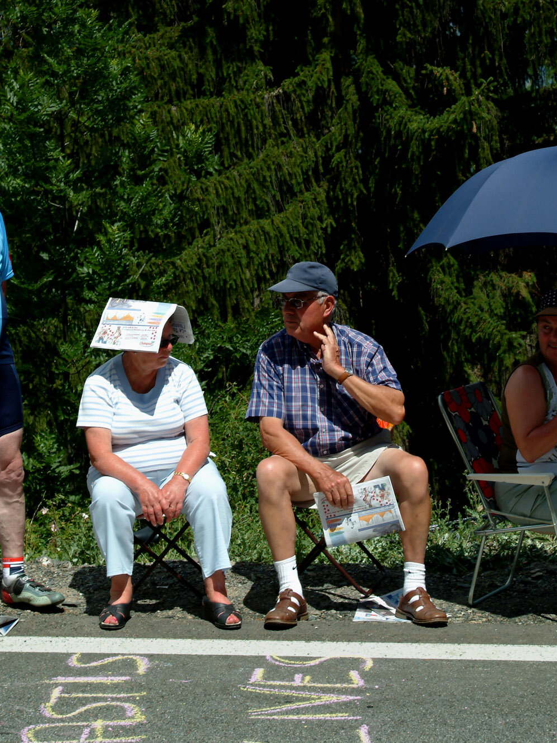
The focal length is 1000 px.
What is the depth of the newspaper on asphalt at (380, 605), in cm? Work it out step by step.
Edge pixels: (353, 619), (407, 619)
Real size ~ 23.8 cm
Size in pixels = 407 - 353 = 54 px
Distance from the camera = focal length * real size / size in pixels = 1000 * 23.8 / 54 = 440.7 cm
